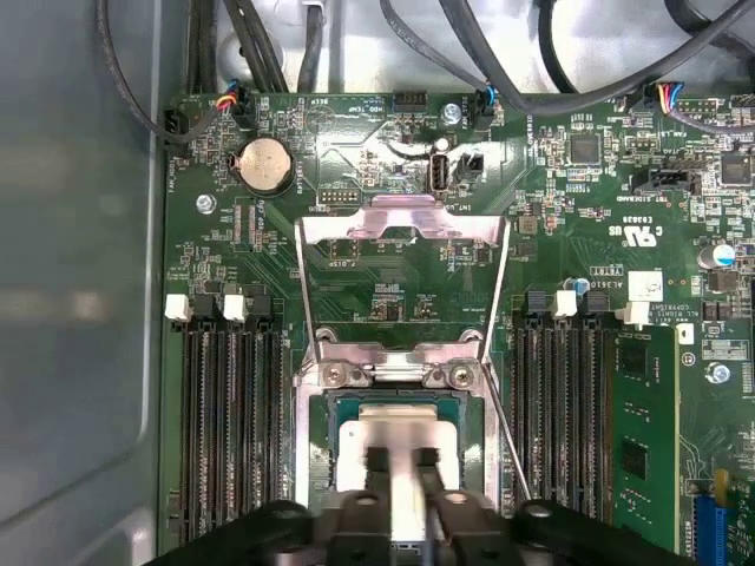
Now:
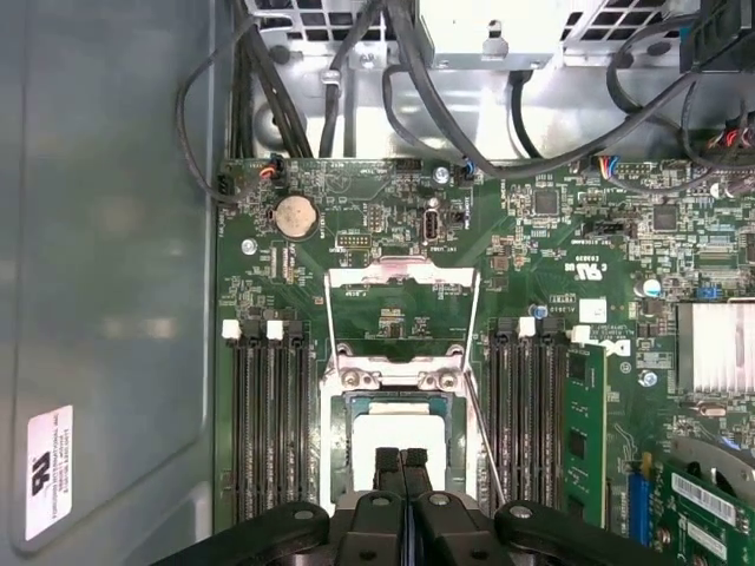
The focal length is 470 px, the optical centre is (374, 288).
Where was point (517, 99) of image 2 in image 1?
[546, 22]
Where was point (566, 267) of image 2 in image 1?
[611, 230]
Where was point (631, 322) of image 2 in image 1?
[695, 301]
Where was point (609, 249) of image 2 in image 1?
[665, 208]
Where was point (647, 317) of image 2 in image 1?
[715, 294]
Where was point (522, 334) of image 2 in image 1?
[559, 313]
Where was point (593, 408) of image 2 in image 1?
[659, 411]
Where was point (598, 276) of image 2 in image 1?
[652, 242]
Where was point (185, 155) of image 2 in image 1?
[112, 69]
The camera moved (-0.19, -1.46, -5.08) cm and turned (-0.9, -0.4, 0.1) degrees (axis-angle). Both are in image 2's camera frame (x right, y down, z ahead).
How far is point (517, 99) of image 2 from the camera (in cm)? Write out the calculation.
Match in image 1: (546, 22)
Lens distortion: small
Without the rotation = (546, 22) rotated by (0.9, 0.4, -0.1) degrees = (551, 11)
Parallax in y = 11 − 99 = -88 px
Pixels from centre = 11 − 288 = -277 px
Depth = (focal length × move down − pixels from centre × move ahead) / parallax = (470 × (-1.46) − (-277) × (-5.08)) / (-88) = (-686.2 − 1407.16) / (-88) = -2093.36 / (-88) = 23.8 cm
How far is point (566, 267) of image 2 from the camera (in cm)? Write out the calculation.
Match in image 1: (611, 230)
Lens distortion: small
Without the rotation = (611, 230) rotated by (0.9, 0.4, -0.1) degrees = (616, 222)
Parallax in x = 616 − 566 = 50 px
Pixels from centre = 616 − 374 = 242 px
Depth = (focal length × move right − pixels from centre × move ahead) / parallax = (470 × (-0.19) − 242 × (-5.08)) / 50 = (-89.3 − (-1229.36)) / 50 = 1140.06 / 50 = 22.8 cm
